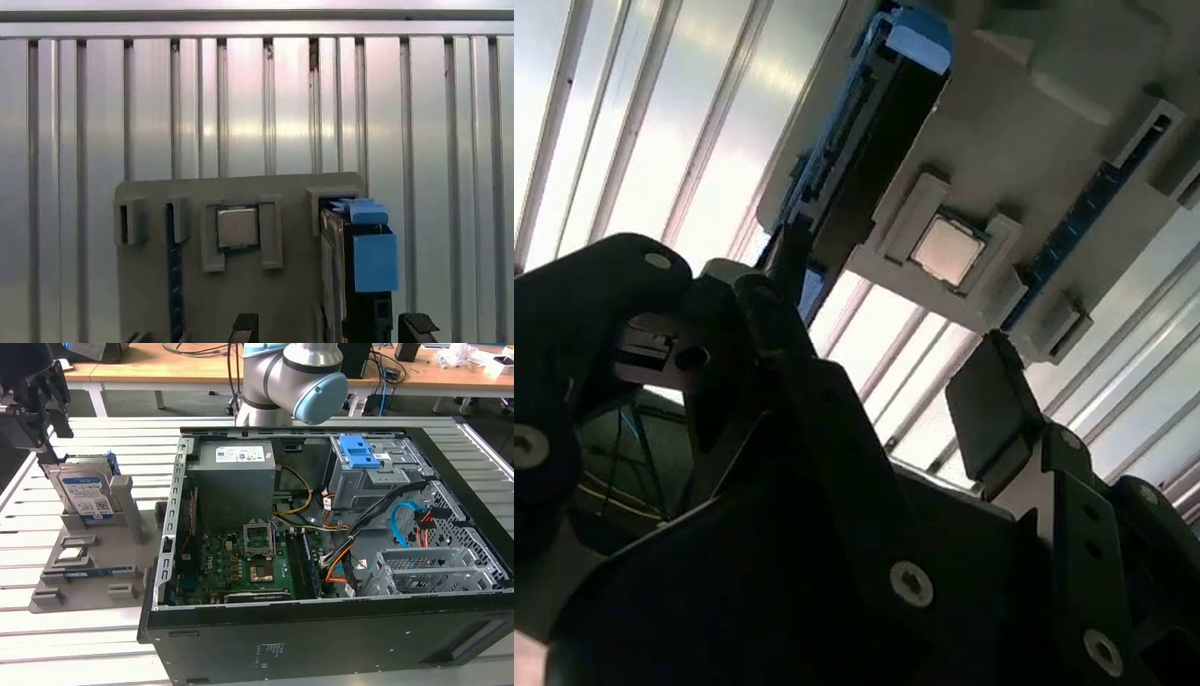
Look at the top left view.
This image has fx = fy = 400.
Query: Give me the depth of the chip seen at (x=237, y=228). Measure in inches. A rough figure will do.
Result: 13 in
Query: width check, the chip seen at (x=237, y=228) vs 0.7 in: is it wider
Answer yes or no.
Result: yes
